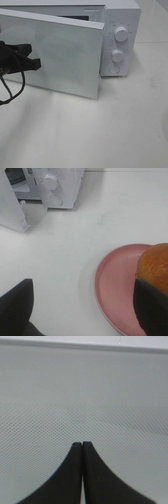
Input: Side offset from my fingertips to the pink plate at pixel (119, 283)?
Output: 7.9 cm to the right
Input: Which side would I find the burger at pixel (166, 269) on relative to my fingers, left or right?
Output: right
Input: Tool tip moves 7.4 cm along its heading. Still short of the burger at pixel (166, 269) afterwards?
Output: yes
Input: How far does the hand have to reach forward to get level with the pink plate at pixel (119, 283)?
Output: approx. 21.7 cm
